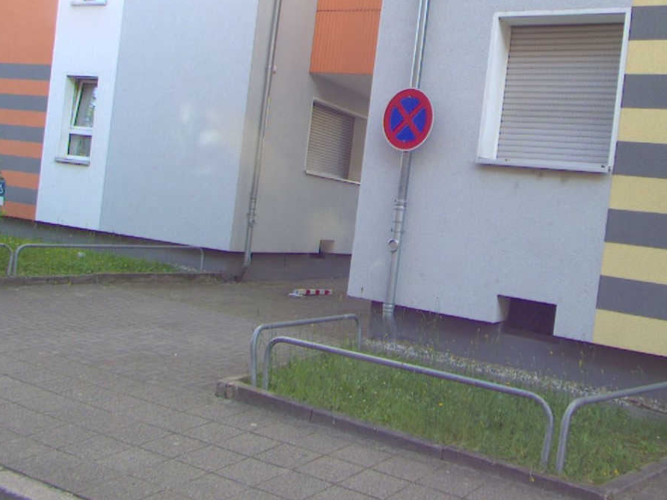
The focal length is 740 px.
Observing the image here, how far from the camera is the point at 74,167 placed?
45.9 ft

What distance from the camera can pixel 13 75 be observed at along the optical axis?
14.8 meters

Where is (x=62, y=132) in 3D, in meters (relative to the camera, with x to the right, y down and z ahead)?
(-4.95, -2.09, 14.22)

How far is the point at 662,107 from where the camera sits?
582 cm

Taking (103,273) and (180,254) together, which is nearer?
(103,273)

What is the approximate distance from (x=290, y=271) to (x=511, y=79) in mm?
7677

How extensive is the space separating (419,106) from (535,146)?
1151 mm

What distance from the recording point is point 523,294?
6.51 metres

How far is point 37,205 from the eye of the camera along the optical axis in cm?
1442

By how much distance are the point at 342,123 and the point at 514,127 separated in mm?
8431

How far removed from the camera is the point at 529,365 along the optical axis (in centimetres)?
662

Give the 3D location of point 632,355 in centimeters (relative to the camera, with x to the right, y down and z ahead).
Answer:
(256, 87, 607)

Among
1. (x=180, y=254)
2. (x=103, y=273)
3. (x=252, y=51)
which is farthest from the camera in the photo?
(x=180, y=254)

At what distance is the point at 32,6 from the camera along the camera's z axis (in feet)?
48.0

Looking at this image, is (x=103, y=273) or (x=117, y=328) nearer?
(x=117, y=328)

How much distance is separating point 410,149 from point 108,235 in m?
8.25

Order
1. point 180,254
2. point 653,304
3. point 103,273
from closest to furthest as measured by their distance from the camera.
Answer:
1. point 653,304
2. point 103,273
3. point 180,254

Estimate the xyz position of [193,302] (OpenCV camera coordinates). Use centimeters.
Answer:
(-180, 66, 991)

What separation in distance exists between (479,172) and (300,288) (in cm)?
654

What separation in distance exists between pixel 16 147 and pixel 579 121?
1170cm

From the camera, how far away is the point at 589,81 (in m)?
6.51

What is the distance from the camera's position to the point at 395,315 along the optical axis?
746 centimetres

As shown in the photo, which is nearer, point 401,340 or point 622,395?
point 622,395
